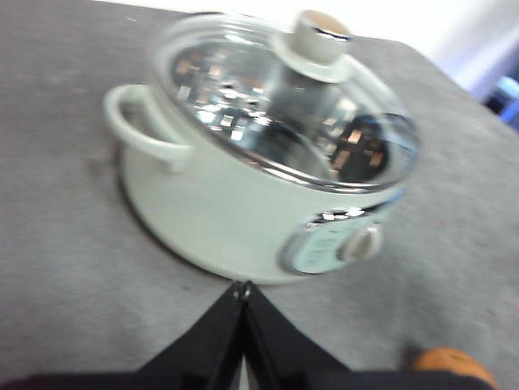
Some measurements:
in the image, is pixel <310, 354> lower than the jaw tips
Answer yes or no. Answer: yes
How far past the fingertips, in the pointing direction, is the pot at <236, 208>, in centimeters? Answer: 15.3 cm
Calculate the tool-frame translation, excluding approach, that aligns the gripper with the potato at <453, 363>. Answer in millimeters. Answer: right: 176 mm, then down: 164 mm
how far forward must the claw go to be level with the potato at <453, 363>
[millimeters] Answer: 157 mm
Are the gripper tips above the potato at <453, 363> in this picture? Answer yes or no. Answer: yes
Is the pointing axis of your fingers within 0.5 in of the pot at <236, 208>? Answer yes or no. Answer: no
